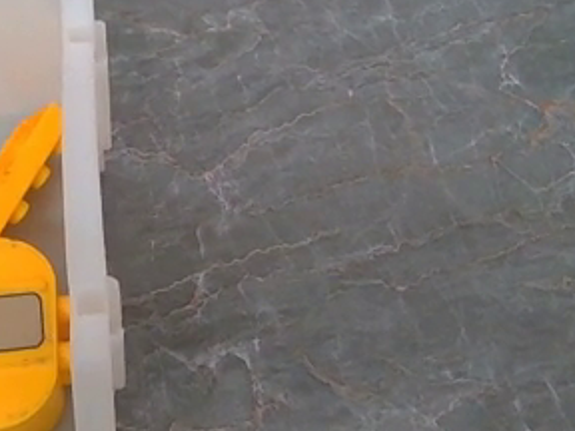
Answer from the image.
Question: Give an estimate of the distance between the spot at (68, 184) and the spot at (278, 2). (Unit: centimeters)
Answer: roughly 18.0cm

Question: Please tell me the depth of the spot at (68, 184) as seen from the camera. (Unit: centimeters)
Answer: Somewhere near 21.4cm.

Question: Distance of the spot at (66, 42) from the lens in centimeters?
Answer: Depth: 23.6cm.

Question: How far into the scene is the spot at (140, 62), counting from the camera in centimeters?
Answer: About 33.3cm from the camera.

Question: Where along the depth axis is the spot at (156, 22), counting from the camera in centimeters?
Answer: 34.5cm from the camera.

Question: Is the spot at (284, 100) less than 14cm out from the lens? (Y/N)
Answer: N

Question: So how far away from us is the spot at (278, 2) in this picture in centimeters?
Answer: About 36.1cm.

Question: Distance from the spot at (72, 156) to the spot at (66, 42) in centimeters?
Answer: My estimate is 4.1cm.

